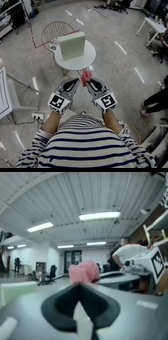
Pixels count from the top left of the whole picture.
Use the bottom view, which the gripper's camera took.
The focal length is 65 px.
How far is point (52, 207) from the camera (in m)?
1.788
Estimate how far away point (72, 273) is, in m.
0.142
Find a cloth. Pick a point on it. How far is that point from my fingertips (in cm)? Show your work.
Where the fingertips would meet: pixel (82, 280), depth ≈ 11.0 cm
Cloth: pixel (84, 272), depth ≈ 12.5 cm
Forward = object depth - fingertip depth = 12.5 - 11.0 = 1.5 cm
Right of the fingertips ≈ 0.4 cm
Down from the fingertips ≈ -1.0 cm
Total distance = √(forward² + right² + down²) = √(1.5² + 0.4² + (-1.0)²) = 1.8 cm
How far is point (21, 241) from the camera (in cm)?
417.2
